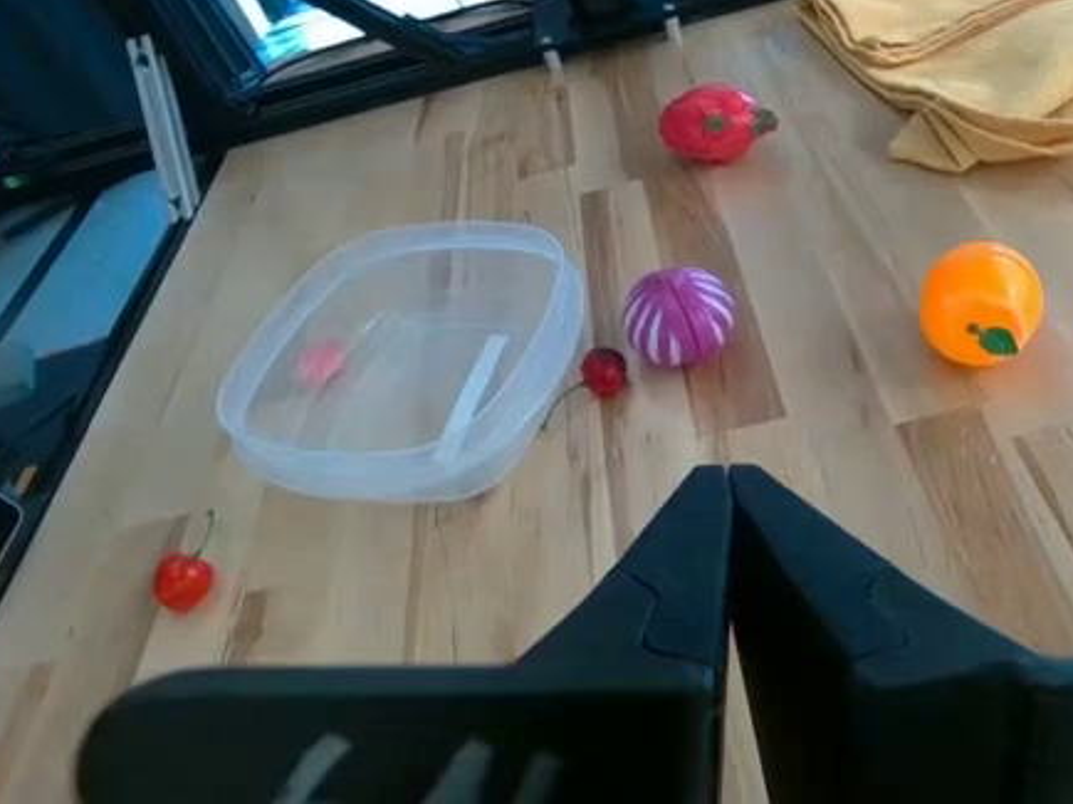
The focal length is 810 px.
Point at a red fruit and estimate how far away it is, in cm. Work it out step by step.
Pixel: (718, 122)
Edges: (675, 152), (747, 95)
Apparent span = √((747 − 675)² + (152 − 95)²) = 92 px
Actual span ≈ 5.8 cm
Distance from the camera = focal length × actual span ÷ apparent span = 810 × 5.8 ÷ 92 = 51.1 cm
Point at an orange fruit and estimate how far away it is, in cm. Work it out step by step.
Pixel: (980, 305)
Edges: (981, 243), (981, 364)
Apparent span = 364 − 243 = 121 px
Actual span ≈ 5.4 cm
Distance from the camera = focal length × actual span ÷ apparent span = 810 × 5.4 ÷ 121 = 36.1 cm
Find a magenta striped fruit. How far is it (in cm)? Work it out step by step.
Pixel: (678, 310)
Edges: (624, 317), (733, 317)
Apparent span = 733 − 624 = 109 px
Actual span ≈ 5.5 cm
Distance from the camera = focal length × actual span ÷ apparent span = 810 × 5.5 ÷ 109 = 40.9 cm
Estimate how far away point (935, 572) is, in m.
0.311
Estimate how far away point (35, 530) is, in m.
0.422
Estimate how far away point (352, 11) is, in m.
0.657
